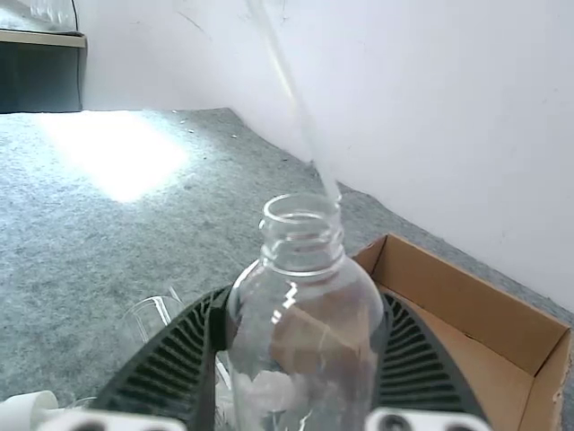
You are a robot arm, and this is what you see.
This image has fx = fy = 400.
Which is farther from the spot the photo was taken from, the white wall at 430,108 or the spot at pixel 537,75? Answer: white wall at 430,108
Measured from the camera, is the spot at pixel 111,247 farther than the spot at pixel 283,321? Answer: yes
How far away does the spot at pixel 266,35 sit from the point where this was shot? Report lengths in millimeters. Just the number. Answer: 710
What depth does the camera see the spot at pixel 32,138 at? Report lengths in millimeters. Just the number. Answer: 524
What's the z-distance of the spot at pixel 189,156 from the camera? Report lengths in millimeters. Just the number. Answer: 575
